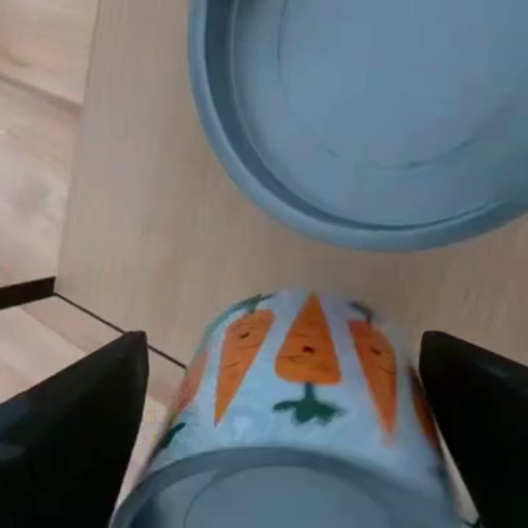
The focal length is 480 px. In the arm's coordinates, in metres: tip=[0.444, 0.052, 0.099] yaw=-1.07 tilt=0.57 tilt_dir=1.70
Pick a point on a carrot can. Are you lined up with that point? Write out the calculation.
Carrot can: pixel (292, 396)
Spot straight below the gripper: (292, 348)
Error right in the picture ~ 0.015 m
Error up in the picture ~ 0.004 m
Picture right, in the arm's axes = (cos(yaw), sin(yaw)) = (cos(-1.07), sin(-1.07)) = (0.480, -0.877)
Picture up, in the arm's axes = (-sin(yaw), cos(yaw)) = (0.877, 0.480)
Move = error right * picture right + error up * picture up = 0.015 * (0.480, -0.877) + 0.004 * (0.877, 0.480) = (0.011, -0.011) m
Target = tip + move = (0.444, 0.052) + (0.011, -0.011) = (0.455, 0.041) m
Length of the move = sqrt(0.011**2 + (-0.011)**2) = 0.016 m
Lined up (within 0.02 m)? 0.016 < 0.02, so yes
